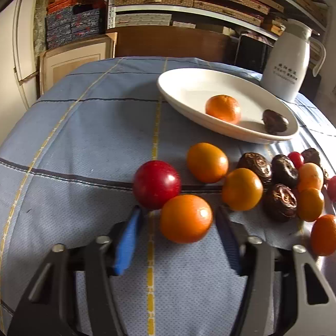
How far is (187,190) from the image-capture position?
145 millimetres

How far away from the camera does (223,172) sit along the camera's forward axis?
0.14 metres

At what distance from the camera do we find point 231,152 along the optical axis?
182 mm

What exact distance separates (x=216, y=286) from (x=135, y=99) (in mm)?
274

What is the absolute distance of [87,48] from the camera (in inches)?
30.07

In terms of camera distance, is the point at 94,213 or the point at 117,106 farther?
the point at 117,106

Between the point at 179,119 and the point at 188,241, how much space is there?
16.7cm

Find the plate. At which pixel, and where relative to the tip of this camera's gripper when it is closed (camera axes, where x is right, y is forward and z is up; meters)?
(180, 85), offset (0.014, 0.143, 0.193)

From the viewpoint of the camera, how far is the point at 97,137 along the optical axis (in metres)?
0.18

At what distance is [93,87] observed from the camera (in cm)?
28.4

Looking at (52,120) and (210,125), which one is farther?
(52,120)

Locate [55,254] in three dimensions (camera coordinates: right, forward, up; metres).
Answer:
(-0.058, 0.056, -0.043)

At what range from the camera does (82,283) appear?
8.3 cm

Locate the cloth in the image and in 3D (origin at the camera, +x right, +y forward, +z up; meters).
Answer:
[77,134], at (-0.120, 0.184, 0.044)

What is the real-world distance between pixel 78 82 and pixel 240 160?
1.283 feet

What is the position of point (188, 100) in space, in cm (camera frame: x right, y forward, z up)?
(3.3, 24.8, 11.2)

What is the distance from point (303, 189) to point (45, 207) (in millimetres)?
279

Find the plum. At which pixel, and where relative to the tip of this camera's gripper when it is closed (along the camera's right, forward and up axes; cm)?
(156, 184), offset (-1.6, -1.8, 2.5)

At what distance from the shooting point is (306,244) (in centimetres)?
10.5
